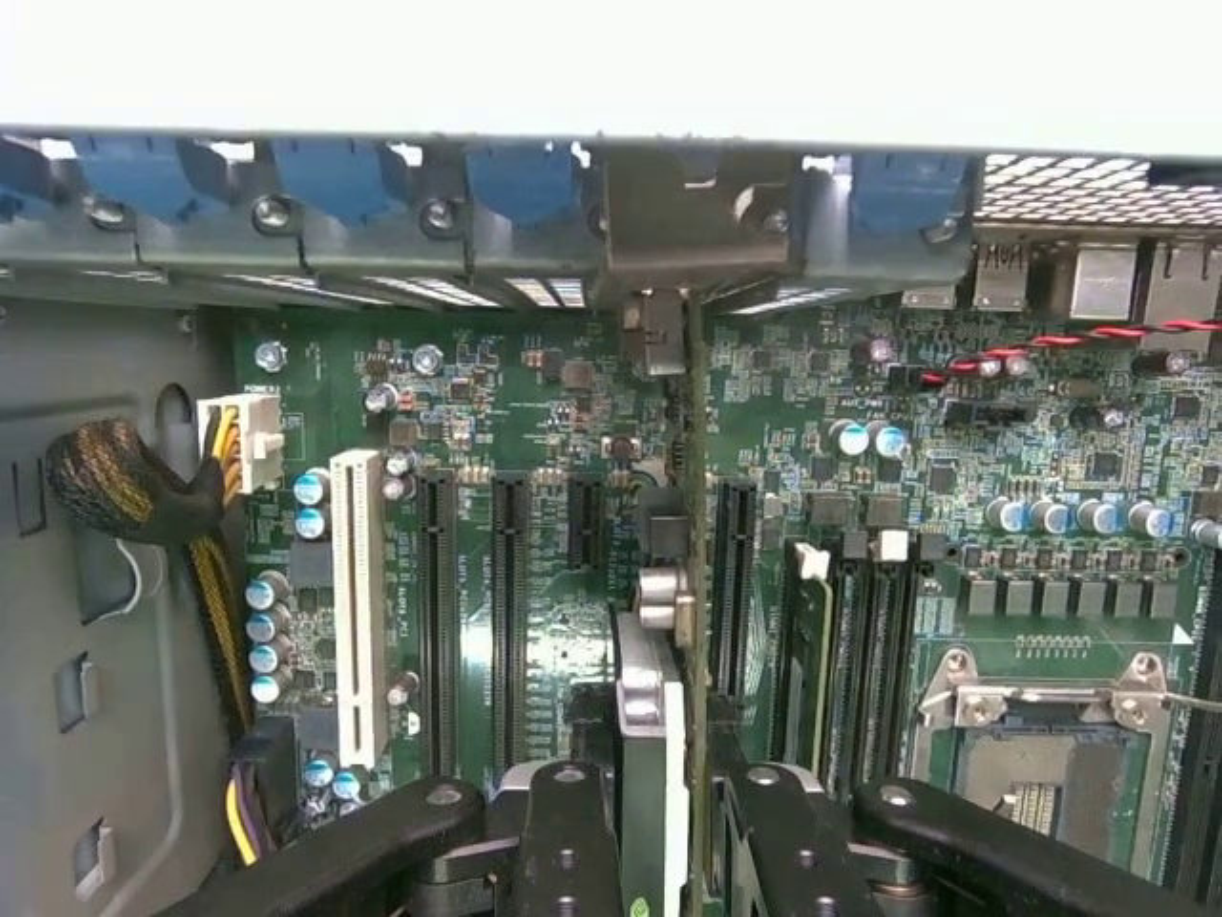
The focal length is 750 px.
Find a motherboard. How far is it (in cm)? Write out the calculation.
Location: (982, 635)
Endpoints: (247, 536), (1203, 601)
Size in pixels = √((1203 − 247)² + (601 − 536)²) = 958 px
Actual size ≈ 27.4 cm
Depth = focal length × actual size / size in pixels = 750 × 27.4 / 958 = 21.5 cm
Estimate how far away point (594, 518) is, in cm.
20.1
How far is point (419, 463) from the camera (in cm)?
20.5
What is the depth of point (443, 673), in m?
0.213
